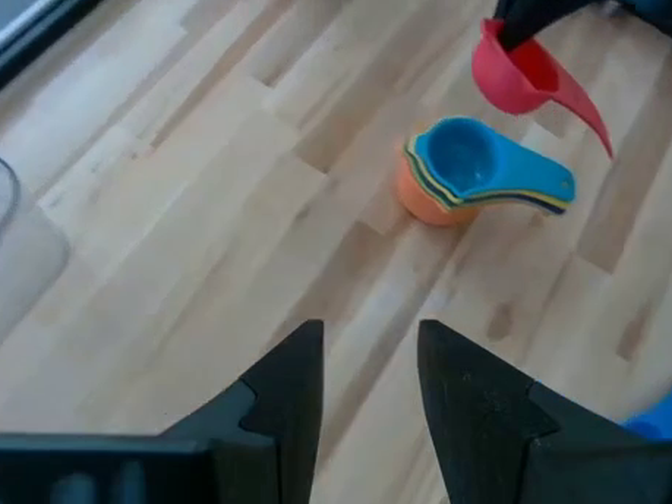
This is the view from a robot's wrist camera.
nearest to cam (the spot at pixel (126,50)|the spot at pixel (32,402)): the spot at pixel (32,402)
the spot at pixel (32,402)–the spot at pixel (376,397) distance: 26 centimeters
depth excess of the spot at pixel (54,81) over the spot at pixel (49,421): 8 centimeters
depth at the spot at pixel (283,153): 43 centimeters
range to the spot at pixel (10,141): 40 centimeters
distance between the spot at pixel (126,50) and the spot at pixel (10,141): 13 centimeters
